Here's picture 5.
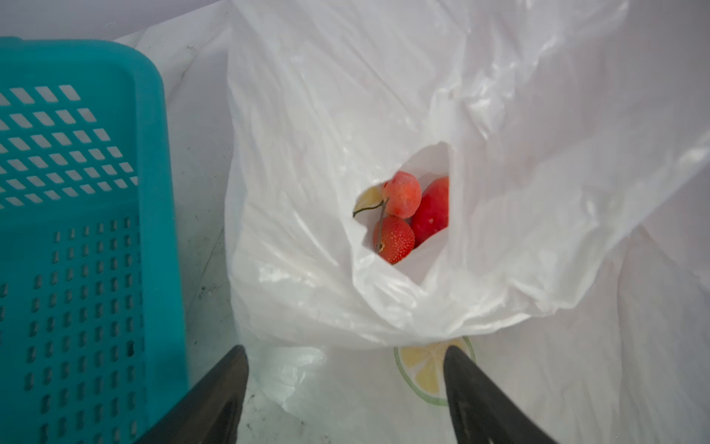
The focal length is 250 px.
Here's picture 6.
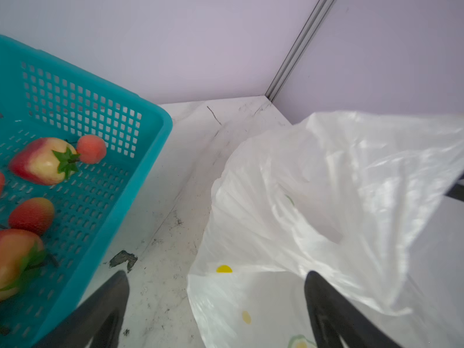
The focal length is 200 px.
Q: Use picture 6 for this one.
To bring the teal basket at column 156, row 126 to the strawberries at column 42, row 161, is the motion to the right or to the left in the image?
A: Left
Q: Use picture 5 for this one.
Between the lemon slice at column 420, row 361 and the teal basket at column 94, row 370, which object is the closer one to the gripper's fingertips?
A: The lemon slice
